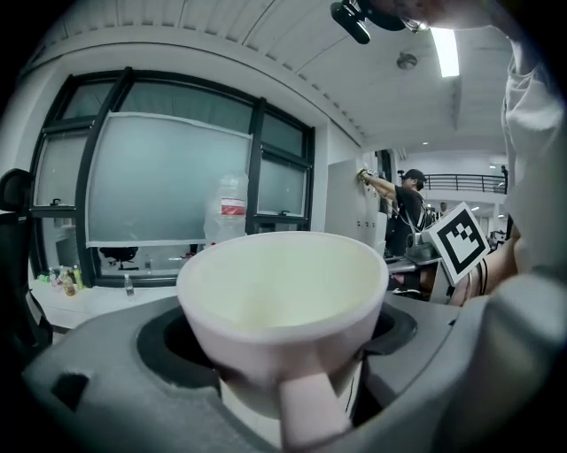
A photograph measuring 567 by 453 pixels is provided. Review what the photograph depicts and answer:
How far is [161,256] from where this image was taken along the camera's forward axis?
3.375 ft

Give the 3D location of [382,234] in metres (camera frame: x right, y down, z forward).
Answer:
(1.778, 0.150, 2.110)

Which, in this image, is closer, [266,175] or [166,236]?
[166,236]

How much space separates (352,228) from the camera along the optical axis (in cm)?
145.0

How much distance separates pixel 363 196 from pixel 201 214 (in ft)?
6.057

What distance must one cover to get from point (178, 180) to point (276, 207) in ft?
3.700

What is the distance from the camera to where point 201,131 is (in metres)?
1.053

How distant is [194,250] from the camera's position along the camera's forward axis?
1214mm

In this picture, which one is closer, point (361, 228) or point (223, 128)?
point (223, 128)

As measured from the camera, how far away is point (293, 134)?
1814 mm

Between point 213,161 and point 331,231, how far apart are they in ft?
5.190

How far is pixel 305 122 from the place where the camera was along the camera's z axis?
1.768m

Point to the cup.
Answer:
(281,314)

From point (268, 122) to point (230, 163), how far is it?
867 mm

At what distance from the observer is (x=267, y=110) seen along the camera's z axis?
1.431m

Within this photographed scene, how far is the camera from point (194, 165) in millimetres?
1076

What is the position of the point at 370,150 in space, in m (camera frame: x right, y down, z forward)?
(1.744, -1.534, 2.209)

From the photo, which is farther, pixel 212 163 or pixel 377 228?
pixel 377 228
